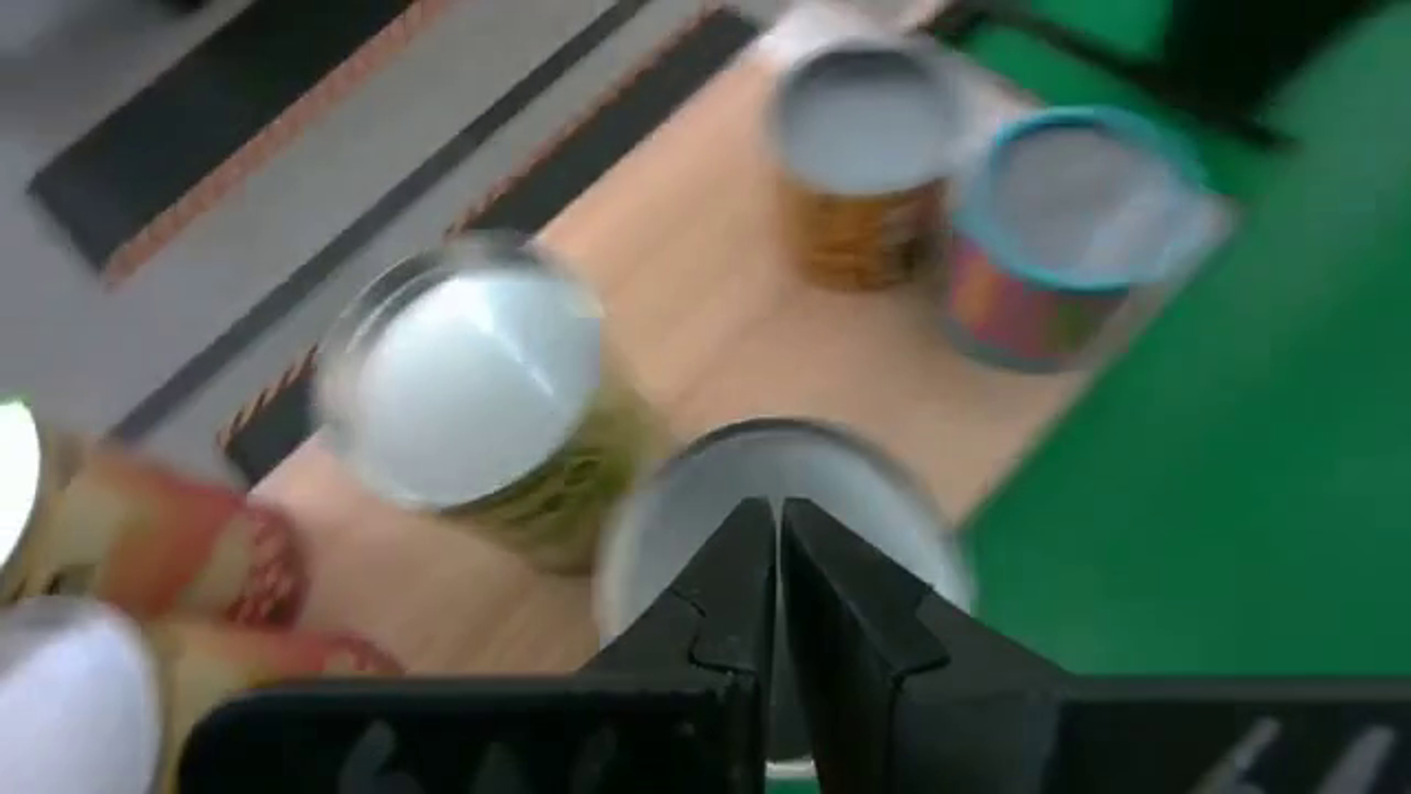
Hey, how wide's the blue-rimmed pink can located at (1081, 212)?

5.8 centimetres

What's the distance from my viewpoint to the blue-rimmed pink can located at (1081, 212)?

20.5 centimetres

